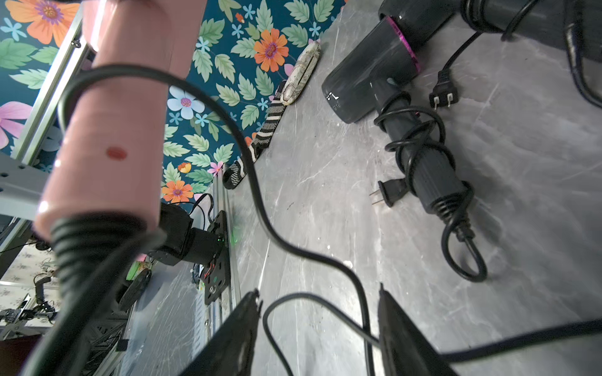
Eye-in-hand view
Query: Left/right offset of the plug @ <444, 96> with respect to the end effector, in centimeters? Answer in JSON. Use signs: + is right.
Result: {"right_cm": 14.1}
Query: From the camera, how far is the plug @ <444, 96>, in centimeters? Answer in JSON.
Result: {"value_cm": 22.7}
